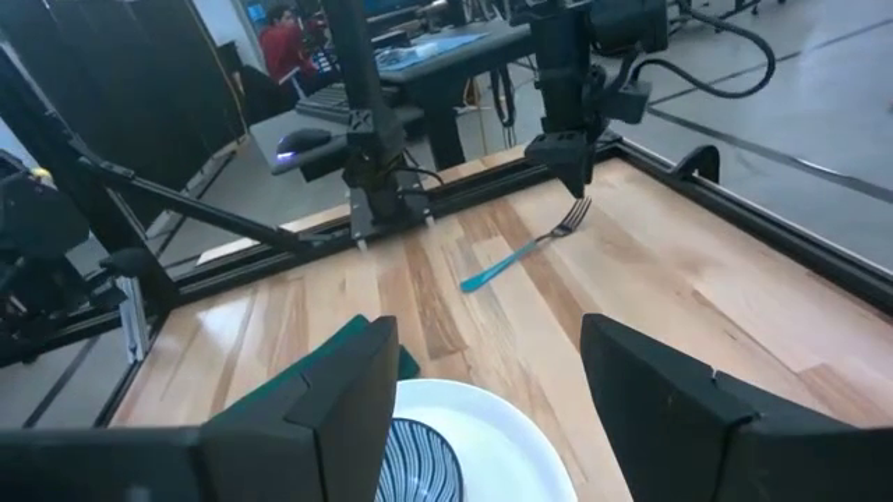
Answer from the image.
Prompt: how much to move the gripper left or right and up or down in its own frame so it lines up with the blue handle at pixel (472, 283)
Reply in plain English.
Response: Go 20 millimetres right and 167 millimetres down.

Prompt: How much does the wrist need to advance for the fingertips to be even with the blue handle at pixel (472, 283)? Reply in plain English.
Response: 394 millimetres.

